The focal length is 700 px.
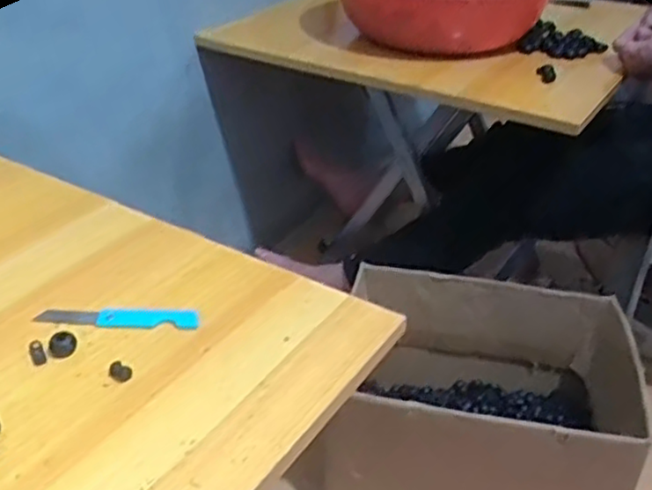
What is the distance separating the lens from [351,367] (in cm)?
46.2

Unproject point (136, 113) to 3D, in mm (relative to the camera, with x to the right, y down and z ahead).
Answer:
(-284, -198, 1049)

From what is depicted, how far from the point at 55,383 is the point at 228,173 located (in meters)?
0.837

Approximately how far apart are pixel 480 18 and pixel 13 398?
0.760 metres

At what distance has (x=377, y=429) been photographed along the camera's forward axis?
0.826 metres

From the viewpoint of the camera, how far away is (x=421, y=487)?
865mm

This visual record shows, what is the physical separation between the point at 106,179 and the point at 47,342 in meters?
0.622

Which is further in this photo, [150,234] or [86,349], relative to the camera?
[150,234]

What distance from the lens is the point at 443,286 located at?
3.340ft

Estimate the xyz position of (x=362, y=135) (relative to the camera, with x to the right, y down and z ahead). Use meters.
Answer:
(0.063, -0.188, 1.205)

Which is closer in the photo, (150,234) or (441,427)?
(150,234)

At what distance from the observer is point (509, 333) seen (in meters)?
1.031

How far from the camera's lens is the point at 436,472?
84.9cm

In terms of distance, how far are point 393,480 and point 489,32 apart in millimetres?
605

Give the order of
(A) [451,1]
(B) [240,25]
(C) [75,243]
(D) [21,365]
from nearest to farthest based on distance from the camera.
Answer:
1. (D) [21,365]
2. (C) [75,243]
3. (A) [451,1]
4. (B) [240,25]

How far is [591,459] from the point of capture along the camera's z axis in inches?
30.36

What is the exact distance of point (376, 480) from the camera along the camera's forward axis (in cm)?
87.4

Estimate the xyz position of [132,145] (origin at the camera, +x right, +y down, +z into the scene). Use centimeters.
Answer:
(-29.6, -15.2, 106.9)

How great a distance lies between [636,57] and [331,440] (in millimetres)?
619

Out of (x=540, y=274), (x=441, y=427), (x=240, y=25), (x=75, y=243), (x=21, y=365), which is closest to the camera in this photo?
(x=21, y=365)

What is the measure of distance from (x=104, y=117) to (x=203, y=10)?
0.230 meters

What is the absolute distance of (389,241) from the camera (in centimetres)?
125.8

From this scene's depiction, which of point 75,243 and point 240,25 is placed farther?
point 240,25
